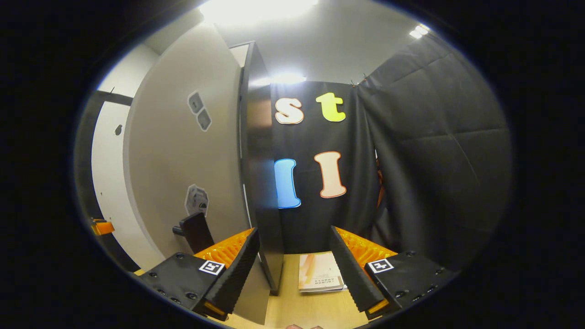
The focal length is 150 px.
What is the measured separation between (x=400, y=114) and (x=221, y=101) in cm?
78.5

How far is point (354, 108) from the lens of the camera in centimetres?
96.7

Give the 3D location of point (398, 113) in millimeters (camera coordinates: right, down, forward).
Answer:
(552, -325, 567)

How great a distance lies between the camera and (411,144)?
51.6cm

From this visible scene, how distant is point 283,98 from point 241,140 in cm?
81.9

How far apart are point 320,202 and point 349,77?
128.4 cm

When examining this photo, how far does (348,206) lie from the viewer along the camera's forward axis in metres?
0.872

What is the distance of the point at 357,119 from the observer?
0.942 meters

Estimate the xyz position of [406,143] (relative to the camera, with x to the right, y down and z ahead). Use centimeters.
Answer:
(55.5, -13.8, 54.5)

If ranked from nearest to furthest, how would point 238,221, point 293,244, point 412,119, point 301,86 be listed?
point 238,221, point 412,119, point 293,244, point 301,86

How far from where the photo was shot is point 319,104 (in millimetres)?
958

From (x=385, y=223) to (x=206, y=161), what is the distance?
100.0cm

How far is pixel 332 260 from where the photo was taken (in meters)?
0.540

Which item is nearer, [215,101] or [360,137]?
[215,101]

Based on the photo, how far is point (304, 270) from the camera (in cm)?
48.6

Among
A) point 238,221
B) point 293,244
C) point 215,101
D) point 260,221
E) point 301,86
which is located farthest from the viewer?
point 301,86

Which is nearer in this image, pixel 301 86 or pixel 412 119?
pixel 412 119

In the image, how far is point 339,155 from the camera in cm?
90.6

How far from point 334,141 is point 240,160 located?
753 millimetres

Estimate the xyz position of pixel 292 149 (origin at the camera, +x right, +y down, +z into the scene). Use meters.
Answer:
(-0.010, -0.128, 0.884)

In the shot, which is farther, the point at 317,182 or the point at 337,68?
the point at 337,68

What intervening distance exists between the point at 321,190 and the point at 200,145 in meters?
0.783

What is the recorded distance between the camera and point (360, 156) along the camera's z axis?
2.942ft
